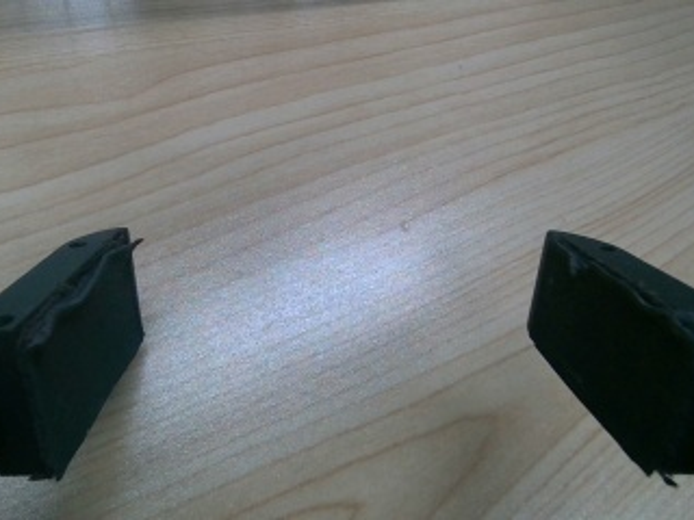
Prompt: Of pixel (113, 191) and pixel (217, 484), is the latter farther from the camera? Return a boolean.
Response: false

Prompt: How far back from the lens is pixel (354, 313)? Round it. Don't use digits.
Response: twelve centimetres

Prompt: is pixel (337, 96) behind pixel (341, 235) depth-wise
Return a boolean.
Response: true

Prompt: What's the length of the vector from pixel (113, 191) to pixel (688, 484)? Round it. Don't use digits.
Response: sixteen centimetres

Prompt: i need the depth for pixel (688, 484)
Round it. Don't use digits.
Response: twelve centimetres

